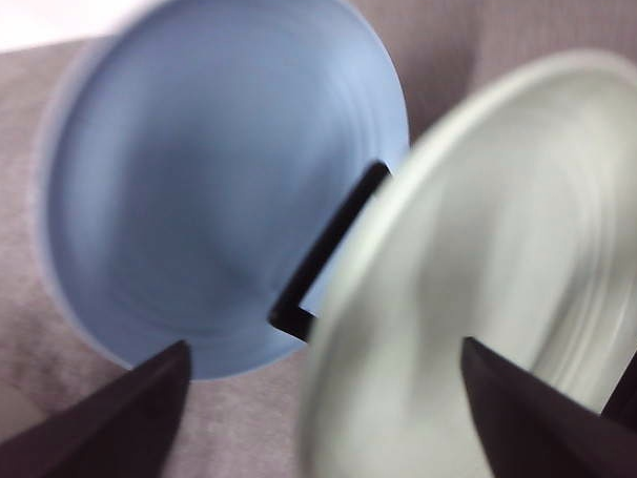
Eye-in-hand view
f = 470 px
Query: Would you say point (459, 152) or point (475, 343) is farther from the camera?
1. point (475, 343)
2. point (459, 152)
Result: 2.
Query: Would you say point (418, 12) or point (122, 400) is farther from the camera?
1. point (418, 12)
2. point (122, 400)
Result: 1.
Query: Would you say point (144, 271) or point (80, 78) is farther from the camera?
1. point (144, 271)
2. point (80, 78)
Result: 1.
